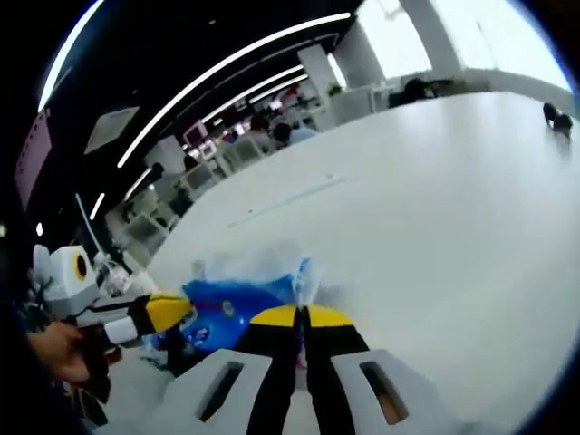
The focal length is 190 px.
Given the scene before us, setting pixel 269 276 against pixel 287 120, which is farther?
pixel 287 120

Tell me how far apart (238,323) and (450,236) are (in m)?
0.230

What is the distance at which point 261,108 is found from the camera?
16.180 ft

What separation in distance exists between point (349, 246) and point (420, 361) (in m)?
0.157

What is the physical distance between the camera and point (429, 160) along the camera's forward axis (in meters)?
0.288

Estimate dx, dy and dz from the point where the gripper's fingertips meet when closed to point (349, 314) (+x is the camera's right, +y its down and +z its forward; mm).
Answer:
(35, 32, 31)

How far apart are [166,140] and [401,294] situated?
6084 millimetres

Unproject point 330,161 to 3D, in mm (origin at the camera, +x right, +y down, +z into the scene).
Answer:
(83, -157, 490)

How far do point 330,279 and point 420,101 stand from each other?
8.038ft

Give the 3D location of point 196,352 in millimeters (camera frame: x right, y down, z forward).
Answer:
(-130, 166, 176)

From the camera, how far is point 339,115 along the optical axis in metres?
1.460

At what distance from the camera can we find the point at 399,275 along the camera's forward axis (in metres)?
0.165

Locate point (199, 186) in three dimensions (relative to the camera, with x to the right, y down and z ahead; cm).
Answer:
(-149.0, -52.1, 259.9)

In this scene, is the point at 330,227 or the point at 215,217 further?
the point at 215,217

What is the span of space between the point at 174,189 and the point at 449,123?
3.747m

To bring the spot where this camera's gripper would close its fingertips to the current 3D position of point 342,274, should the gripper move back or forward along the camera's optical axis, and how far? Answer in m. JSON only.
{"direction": "forward", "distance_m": 0.073}

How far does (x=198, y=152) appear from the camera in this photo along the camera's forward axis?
10.263 ft

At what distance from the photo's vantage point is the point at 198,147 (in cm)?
306.0

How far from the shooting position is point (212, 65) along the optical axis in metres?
2.690

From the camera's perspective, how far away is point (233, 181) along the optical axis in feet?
2.825

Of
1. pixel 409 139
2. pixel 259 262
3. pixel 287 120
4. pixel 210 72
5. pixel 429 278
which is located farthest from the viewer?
pixel 210 72

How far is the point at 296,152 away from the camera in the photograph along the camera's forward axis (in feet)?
2.396

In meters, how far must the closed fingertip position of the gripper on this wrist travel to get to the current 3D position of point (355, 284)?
0.073

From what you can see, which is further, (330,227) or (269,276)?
(330,227)

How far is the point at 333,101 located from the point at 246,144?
1.230 meters

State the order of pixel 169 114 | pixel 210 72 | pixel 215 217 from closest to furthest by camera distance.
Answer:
1. pixel 215 217
2. pixel 210 72
3. pixel 169 114

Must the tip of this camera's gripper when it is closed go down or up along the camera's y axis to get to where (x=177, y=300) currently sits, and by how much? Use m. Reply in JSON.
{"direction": "down", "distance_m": 0.024}
